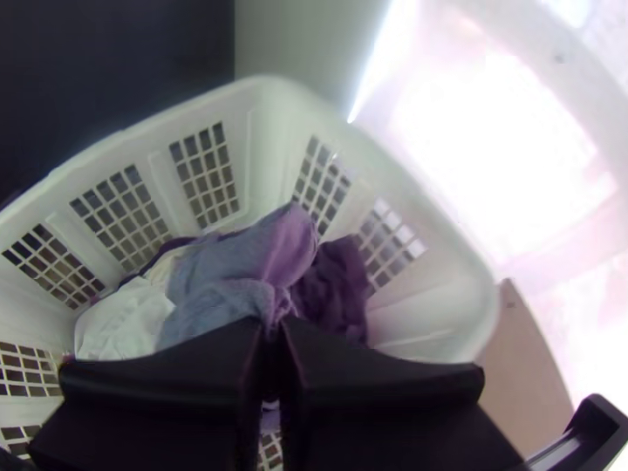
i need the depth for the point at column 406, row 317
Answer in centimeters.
34.1
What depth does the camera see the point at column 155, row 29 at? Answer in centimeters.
62.7
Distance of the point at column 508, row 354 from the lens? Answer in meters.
0.264
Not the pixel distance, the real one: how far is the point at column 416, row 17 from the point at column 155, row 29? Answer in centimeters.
70.1
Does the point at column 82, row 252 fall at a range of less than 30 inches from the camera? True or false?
true
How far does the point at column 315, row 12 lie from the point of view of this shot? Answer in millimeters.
555
